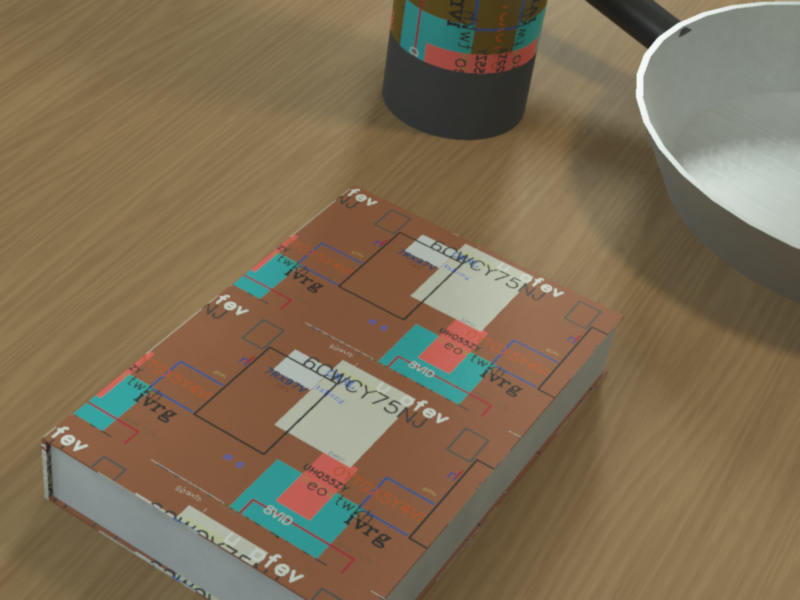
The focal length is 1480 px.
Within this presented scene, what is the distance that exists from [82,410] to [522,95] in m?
0.316

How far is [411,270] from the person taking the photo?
61.4 cm

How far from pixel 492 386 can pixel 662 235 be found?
0.585 ft

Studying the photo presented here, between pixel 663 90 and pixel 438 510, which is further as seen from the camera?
pixel 663 90

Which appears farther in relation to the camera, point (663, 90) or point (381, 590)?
point (663, 90)

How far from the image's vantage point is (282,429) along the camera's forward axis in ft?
1.762

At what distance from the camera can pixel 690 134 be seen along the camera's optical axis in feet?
2.524

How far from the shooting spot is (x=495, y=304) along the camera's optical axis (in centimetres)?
60.4

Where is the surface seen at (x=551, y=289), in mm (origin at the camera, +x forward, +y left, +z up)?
(615, -63, 4)

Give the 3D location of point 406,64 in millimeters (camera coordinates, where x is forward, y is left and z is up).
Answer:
(734, -3, 117)

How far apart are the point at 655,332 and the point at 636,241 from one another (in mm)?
64

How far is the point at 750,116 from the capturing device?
2.590 ft

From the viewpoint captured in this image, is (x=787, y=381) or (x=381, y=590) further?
(x=787, y=381)

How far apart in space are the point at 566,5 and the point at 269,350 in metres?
0.384

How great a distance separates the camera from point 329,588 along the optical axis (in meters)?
0.485

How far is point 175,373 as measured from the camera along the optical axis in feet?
1.812

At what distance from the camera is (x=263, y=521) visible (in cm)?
50.4
